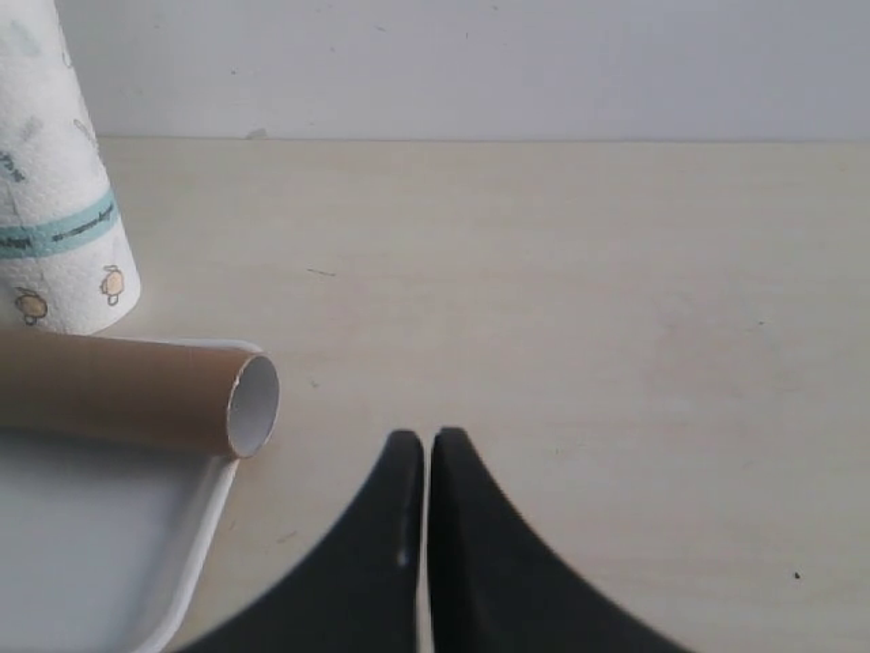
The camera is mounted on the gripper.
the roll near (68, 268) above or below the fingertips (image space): Above
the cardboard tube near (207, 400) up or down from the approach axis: Down
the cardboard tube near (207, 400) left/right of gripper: Left
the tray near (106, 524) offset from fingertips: 147 millimeters to the left, 133 millimeters down, 155 millimeters forward
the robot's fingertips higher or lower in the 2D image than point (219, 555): Higher
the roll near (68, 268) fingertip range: 353 millimeters
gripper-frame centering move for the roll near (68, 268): 210 millimeters to the left, 50 millimeters down
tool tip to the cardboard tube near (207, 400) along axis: 161 millimeters
